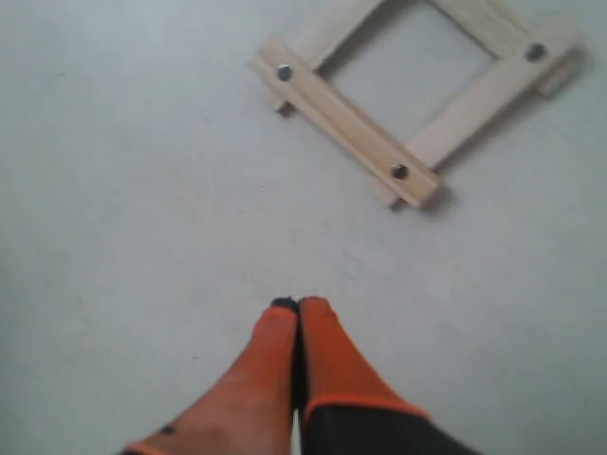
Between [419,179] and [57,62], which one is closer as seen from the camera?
[419,179]

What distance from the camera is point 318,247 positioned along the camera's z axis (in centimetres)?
24.5

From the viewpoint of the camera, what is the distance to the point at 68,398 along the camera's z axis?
0.933 feet

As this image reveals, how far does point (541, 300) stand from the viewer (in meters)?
0.227

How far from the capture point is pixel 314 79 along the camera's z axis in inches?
8.77

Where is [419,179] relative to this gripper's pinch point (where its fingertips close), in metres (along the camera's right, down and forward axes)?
(0.055, -0.045, 0.097)

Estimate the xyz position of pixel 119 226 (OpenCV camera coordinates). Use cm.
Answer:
(-10.4, 1.0, 26.6)

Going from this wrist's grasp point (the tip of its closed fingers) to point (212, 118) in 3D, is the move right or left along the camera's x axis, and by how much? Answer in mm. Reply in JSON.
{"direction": "left", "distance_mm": 47}

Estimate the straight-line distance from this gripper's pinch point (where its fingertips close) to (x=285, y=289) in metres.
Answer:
0.132

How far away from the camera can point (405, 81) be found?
22.7 cm

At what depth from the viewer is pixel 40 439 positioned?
0.956ft

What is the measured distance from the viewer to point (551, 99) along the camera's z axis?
21.7cm

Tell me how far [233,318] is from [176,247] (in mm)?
51

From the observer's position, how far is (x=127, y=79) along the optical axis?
0.255 metres

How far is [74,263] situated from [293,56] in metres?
0.173

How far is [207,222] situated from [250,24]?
0.106m

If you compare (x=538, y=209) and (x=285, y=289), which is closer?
(x=538, y=209)

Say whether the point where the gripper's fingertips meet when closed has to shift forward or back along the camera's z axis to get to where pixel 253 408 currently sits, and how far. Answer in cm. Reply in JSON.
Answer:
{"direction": "back", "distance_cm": 5.0}

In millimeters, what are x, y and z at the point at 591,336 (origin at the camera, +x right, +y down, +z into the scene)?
(138, 61, 225)

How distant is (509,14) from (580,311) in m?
0.142

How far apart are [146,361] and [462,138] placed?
0.211 metres

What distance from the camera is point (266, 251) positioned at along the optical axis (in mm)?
251

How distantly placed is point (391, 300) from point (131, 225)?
0.149 meters

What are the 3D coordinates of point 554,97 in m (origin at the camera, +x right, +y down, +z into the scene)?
(0.116, -0.051, 0.217)
